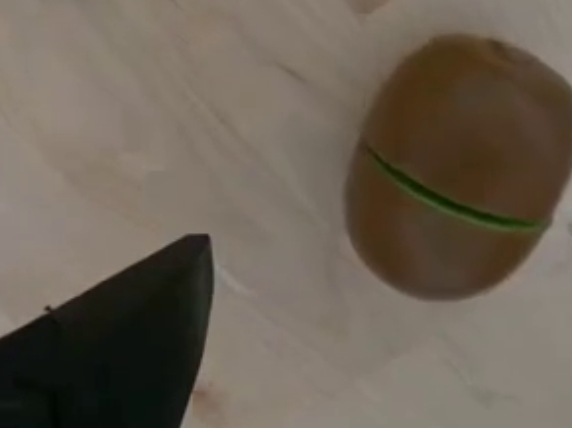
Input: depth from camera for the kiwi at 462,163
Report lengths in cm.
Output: 15.5 cm
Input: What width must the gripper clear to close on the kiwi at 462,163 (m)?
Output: 0.055 m
